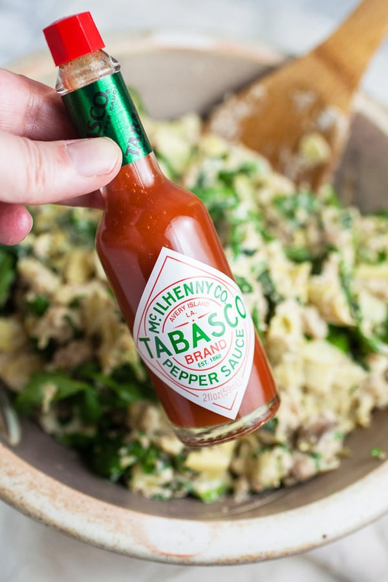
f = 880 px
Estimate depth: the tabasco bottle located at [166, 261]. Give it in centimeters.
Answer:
around 27.2 centimeters
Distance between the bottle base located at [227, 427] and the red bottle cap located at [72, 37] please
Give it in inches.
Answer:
around 5.3 inches
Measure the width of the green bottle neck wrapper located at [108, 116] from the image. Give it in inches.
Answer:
around 0.7 inches
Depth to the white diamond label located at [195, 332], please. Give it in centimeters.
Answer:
around 27.6 centimeters
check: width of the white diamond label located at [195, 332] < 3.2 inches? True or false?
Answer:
true
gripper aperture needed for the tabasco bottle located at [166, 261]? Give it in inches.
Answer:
around 1.4 inches
